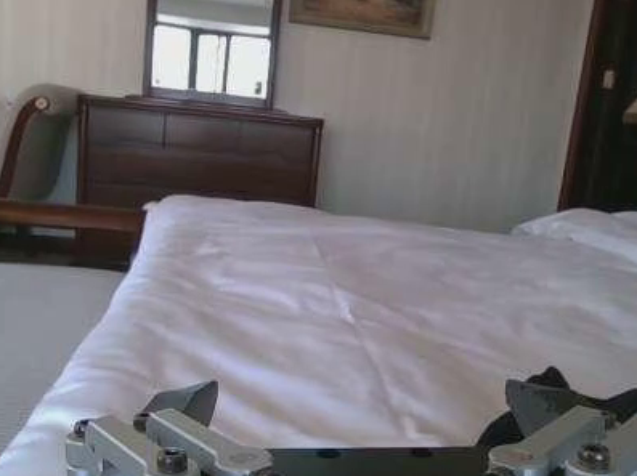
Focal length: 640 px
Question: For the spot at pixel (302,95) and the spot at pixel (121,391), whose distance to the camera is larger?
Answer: spot at pixel (302,95)

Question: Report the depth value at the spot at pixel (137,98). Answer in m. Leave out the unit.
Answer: 3.16

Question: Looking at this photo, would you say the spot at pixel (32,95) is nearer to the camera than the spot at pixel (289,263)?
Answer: nope

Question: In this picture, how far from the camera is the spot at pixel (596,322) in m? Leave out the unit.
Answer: 0.88

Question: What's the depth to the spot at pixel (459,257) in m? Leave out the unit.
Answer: 1.22

